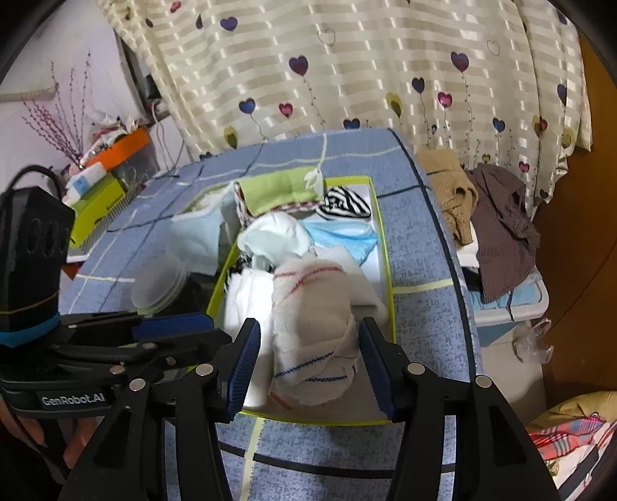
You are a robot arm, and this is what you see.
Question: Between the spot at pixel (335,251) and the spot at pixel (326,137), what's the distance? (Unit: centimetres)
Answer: About 45.1 cm, straight-line.

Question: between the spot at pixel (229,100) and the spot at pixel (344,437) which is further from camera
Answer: the spot at pixel (229,100)

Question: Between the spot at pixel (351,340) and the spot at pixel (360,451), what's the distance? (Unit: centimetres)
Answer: My estimate is 9.8 cm.

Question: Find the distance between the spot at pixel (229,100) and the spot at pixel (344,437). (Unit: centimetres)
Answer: Best guess: 73.9 cm.

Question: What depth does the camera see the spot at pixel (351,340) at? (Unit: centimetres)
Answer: Estimated at 10.6 cm.

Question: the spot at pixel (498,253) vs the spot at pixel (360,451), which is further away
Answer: The spot at pixel (498,253) is deeper.

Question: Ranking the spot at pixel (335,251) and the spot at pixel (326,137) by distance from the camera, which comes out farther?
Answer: The spot at pixel (326,137) is further away.

